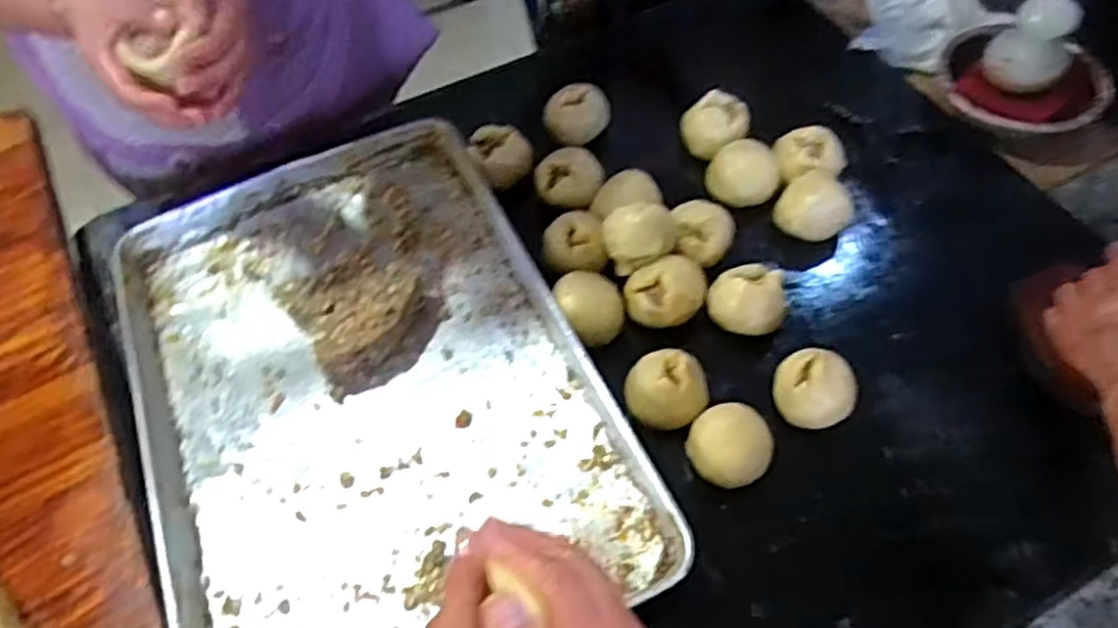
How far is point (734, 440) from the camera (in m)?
0.641
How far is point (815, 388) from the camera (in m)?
0.657
